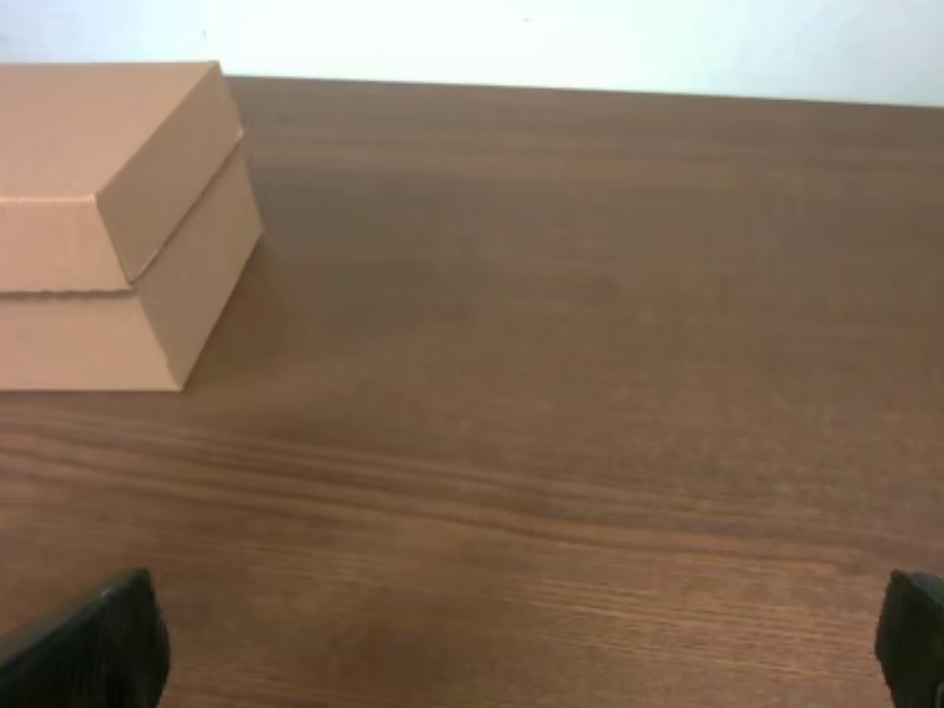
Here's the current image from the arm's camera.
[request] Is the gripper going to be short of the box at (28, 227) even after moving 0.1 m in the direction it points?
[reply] yes
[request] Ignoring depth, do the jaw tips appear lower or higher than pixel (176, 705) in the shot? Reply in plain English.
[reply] In the shot, the jaw tips appear higher than pixel (176, 705).
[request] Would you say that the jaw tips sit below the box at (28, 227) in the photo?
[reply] Yes.
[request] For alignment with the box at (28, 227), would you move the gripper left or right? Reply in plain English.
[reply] Aligning the TCP with the box at (28, 227) requires a shift to the left.
